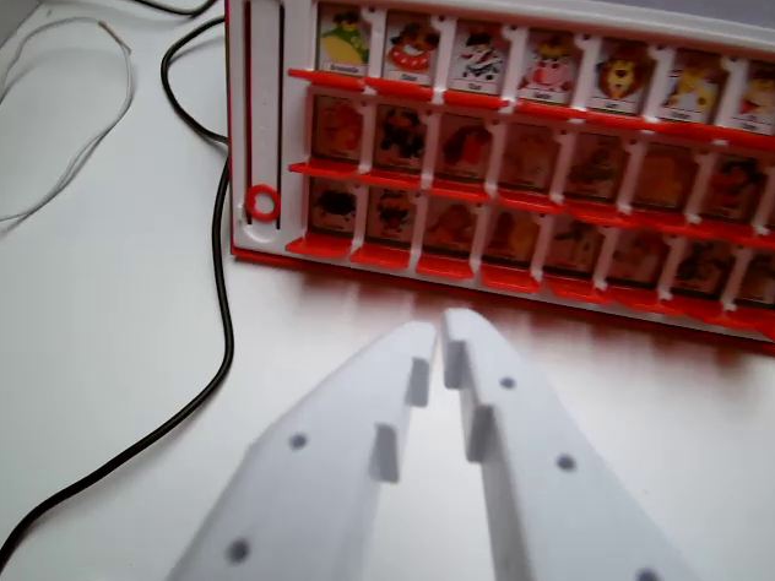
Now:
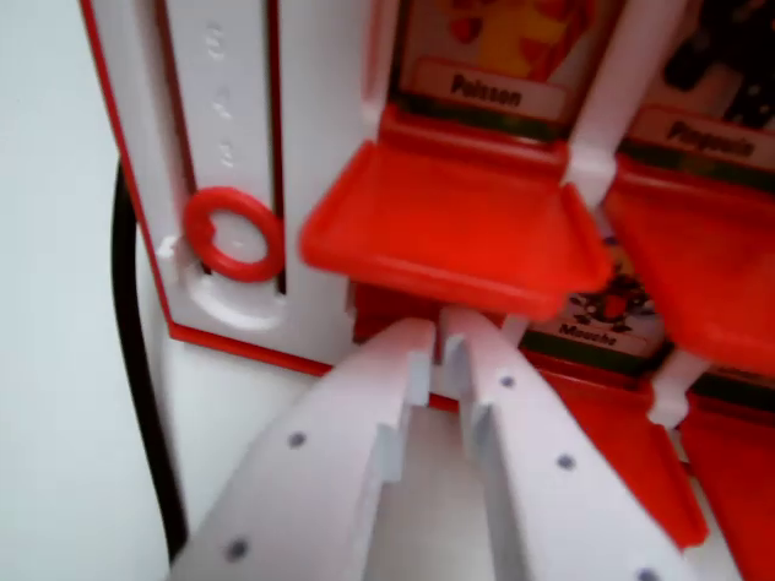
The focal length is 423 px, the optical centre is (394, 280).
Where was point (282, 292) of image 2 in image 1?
[278, 228]
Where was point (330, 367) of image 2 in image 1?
[295, 260]
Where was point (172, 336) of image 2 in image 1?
[231, 253]
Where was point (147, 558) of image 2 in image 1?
[212, 346]
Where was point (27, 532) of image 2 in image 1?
[152, 342]
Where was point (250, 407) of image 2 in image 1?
[261, 284]
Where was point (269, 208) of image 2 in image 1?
[276, 190]
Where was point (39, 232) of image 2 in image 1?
[165, 222]
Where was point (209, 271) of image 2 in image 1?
[250, 221]
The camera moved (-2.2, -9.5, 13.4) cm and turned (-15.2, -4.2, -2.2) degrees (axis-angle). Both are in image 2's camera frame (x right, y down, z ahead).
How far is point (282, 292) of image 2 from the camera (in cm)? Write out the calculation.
Match in image 1: (278, 228)
Lens distortion: small
Corrected for the turn = (278, 228) rotated by (15.2, 4.2, 2.2) degrees = (308, 105)
Parallax in y = 105 − 292 = -187 px
Pixels from centre = 105 − 280 = -175 px
Depth = (focal length × move down − pixels from centre × move ahead) / parallax = (423 × (-9.5) − (-175) × 13.4) / (-187) = (-4018.5 − (-2345)) / (-187) = -1673.5 / (-187) = 8.9 cm
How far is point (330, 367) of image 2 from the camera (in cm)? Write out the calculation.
Match in image 1: (295, 260)
Lens distortion: small
Corrected for the turn = (295, 260) rotated by (15.2, 4.2, 2.2) degrees = (326, 141)
Parallax in y = 141 − 367 = -226 px
Pixels from centre = 141 − 280 = -139 px
Depth = (focal length × move down − pixels from centre × move ahead) / parallax = (423 × (-9.5) − (-139) × 13.4) / (-226) = (-4018.5 − (-1862.6)) / (-226) = -2155.9 / (-226) = 9.5 cm
